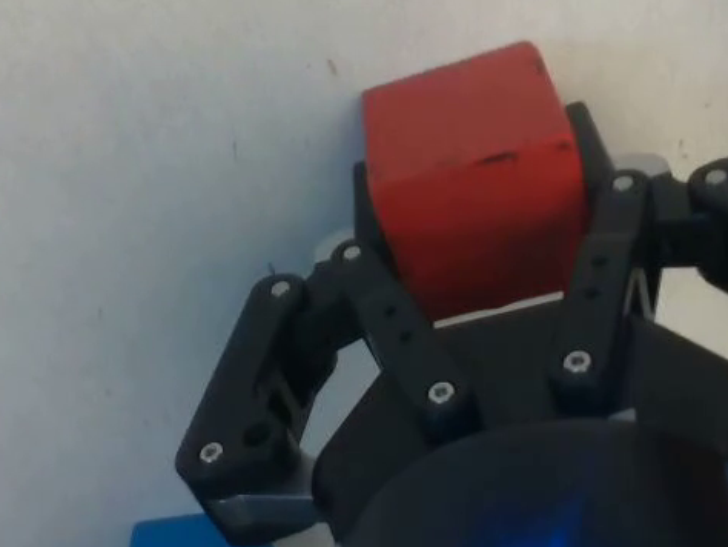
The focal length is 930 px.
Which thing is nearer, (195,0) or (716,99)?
(195,0)

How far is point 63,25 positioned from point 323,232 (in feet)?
0.304

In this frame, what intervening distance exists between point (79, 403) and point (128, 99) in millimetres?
118

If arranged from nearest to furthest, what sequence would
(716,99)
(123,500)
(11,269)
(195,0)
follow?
(195,0)
(716,99)
(11,269)
(123,500)

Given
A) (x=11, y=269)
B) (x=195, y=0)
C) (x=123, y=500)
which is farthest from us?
(x=123, y=500)

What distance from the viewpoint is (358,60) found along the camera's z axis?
253 millimetres

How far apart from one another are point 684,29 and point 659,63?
0.034ft

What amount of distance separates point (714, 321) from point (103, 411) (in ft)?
0.689

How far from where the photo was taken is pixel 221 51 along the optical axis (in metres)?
0.250

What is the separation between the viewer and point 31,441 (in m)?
0.332

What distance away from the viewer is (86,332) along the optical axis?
30.4cm

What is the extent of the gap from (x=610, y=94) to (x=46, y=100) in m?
0.155

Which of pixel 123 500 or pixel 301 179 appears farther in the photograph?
pixel 123 500

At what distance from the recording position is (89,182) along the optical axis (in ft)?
0.889

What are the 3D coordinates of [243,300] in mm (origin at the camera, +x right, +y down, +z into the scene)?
(-39, 9, 299)

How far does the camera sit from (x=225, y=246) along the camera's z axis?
0.286m

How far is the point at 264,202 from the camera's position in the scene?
27.8cm

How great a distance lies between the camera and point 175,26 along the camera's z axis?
245mm

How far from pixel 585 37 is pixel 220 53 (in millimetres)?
97

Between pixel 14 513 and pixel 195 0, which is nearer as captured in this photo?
pixel 195 0

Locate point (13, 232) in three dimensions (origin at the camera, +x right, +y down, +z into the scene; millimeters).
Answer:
(-105, -12, 280)

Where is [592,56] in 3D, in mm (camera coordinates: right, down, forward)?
(61, -59, 256)

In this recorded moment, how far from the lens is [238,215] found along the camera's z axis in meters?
0.280
